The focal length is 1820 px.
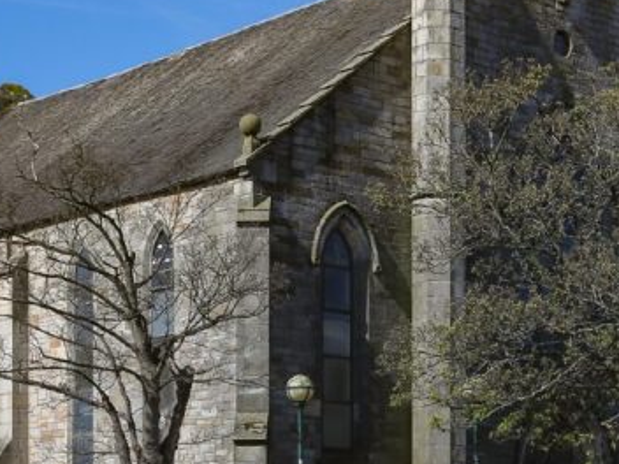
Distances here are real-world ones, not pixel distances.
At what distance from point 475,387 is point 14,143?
22.8 metres

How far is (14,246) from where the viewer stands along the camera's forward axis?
128ft

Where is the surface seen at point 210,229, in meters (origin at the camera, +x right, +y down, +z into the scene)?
(-1.78, -0.05, 32.71)

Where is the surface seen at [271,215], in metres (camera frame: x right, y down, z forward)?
(-0.66, -0.29, 31.79)

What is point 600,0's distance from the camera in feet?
126

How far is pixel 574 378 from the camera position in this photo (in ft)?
97.6

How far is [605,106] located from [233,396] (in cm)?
818

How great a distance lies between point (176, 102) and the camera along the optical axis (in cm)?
4121

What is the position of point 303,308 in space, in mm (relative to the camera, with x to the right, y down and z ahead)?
(-107, 1351, 32236)

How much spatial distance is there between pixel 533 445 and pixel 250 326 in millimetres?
6626

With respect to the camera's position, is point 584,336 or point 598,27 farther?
point 598,27

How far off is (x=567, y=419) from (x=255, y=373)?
18.0 feet

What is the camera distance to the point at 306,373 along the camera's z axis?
3210 centimetres

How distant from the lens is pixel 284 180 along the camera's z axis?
3232 centimetres

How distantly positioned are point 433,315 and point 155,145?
27.6ft

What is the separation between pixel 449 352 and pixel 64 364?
642 centimetres

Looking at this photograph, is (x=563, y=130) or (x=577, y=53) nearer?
(x=563, y=130)

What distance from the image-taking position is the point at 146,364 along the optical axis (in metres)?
27.2

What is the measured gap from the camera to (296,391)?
1095 inches

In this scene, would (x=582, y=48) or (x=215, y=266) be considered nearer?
(x=215, y=266)

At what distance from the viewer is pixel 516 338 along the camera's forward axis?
29135 millimetres
